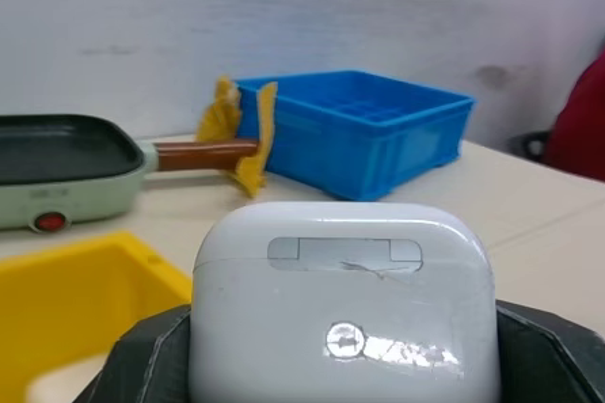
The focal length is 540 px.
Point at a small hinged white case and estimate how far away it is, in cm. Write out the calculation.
Pixel: (346, 337)
Edges: (191, 329), (496, 335)
Span in pixels = sqrt((496 - 191)^2 + (335 - 329)^2) = 305 px
True span: about 5.1 cm
Depth = focal length * true span / span in pixels = 540 * 5.1 / 305 = 9.0 cm
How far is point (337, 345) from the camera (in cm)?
8.6
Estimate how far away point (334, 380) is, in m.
0.085
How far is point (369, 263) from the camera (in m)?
0.091
